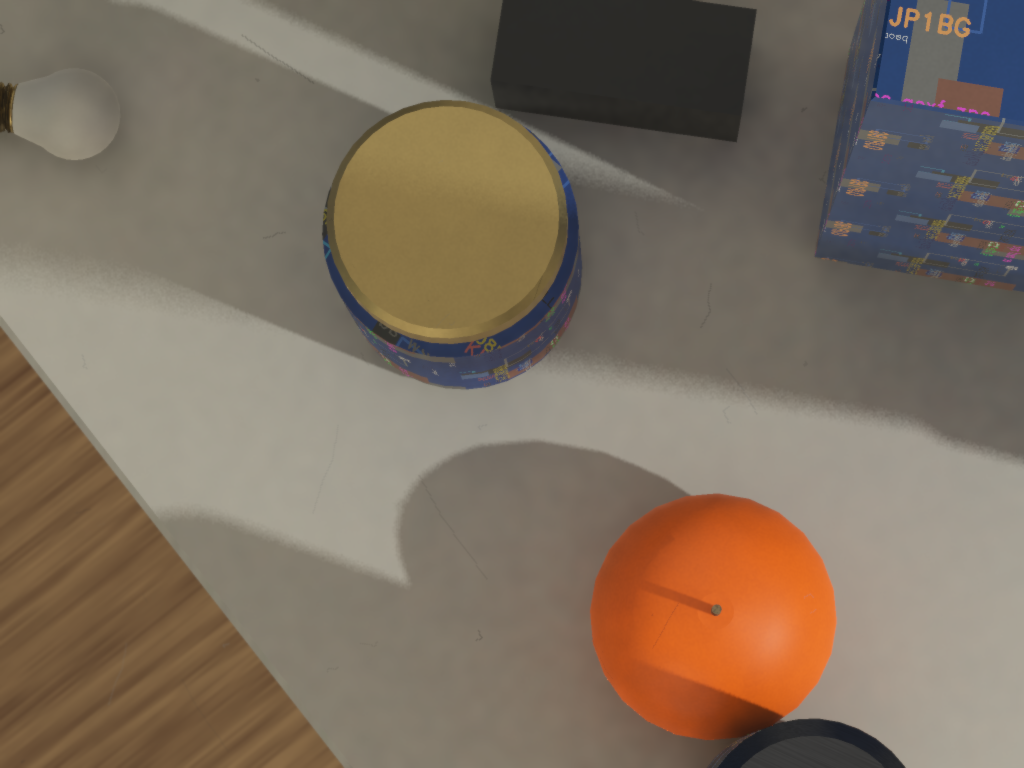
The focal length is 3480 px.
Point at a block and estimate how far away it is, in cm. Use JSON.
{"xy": [626, 63], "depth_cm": 91.8}
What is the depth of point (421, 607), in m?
0.94
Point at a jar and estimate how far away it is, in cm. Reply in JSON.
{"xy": [454, 243], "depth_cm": 85.5}
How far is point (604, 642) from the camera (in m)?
0.90
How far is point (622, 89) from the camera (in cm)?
91.7
